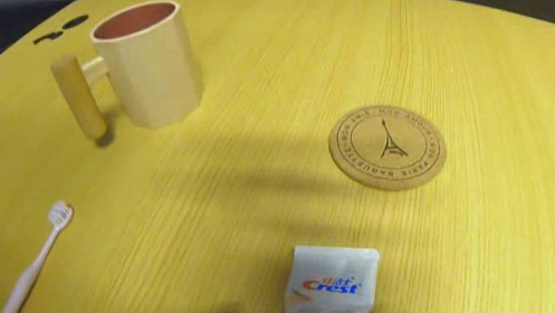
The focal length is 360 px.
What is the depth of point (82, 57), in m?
0.40
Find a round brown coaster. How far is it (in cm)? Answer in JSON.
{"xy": [385, 141], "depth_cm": 27.4}
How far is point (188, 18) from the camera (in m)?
0.44
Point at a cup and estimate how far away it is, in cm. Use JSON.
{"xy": [137, 37], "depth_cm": 21.7}
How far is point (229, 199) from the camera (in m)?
0.24
